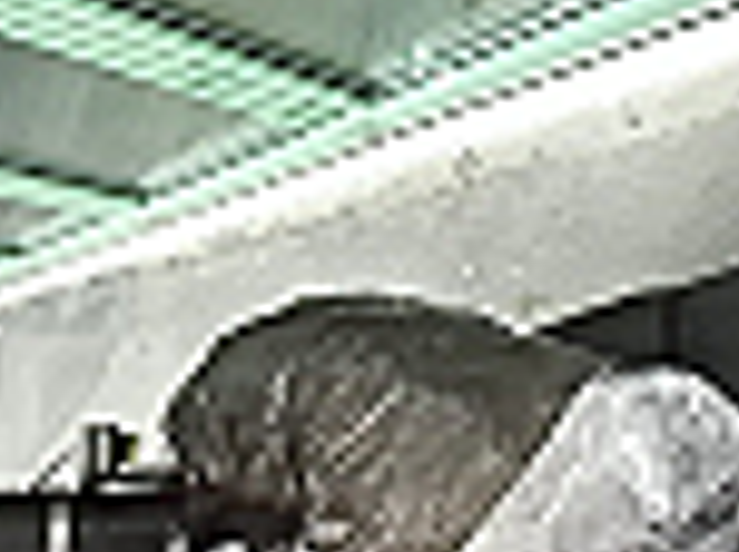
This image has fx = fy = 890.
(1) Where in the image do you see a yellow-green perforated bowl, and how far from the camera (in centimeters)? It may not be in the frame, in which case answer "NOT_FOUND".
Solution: NOT_FOUND
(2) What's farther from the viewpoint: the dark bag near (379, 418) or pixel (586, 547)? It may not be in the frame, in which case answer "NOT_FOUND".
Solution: dark bag near (379, 418)
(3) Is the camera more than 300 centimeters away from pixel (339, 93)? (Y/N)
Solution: N
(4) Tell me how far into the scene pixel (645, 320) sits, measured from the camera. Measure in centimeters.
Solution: 82.4
